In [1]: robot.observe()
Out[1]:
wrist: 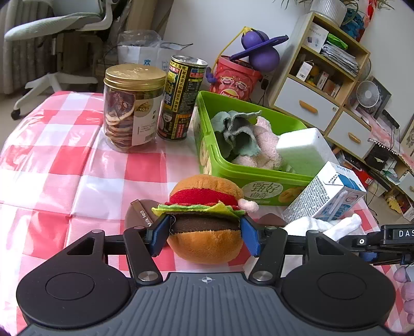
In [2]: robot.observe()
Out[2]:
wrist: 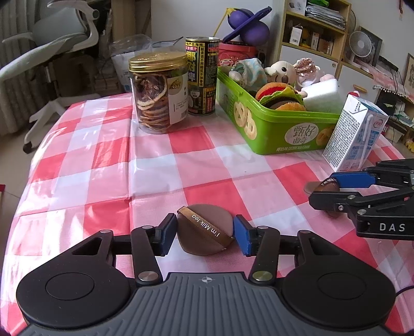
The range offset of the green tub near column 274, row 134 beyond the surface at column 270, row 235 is thirteen centimetres.
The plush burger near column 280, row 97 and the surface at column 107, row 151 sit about twenty-four centimetres from each other.
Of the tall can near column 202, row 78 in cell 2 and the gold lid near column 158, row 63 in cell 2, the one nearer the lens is the gold lid.
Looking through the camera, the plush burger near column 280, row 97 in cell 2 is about twenty-two centimetres away.
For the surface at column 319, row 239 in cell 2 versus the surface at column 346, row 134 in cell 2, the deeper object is the surface at column 346, row 134 in cell 2.
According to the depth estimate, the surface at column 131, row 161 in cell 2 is twenty-three centimetres from the camera.
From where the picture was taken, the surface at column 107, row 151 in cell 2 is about twenty-four centimetres away.
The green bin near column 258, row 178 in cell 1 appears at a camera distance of twenty centimetres.
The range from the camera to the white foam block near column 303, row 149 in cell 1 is twenty-four centimetres.
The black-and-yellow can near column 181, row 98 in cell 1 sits twenty-six centimetres from the camera.
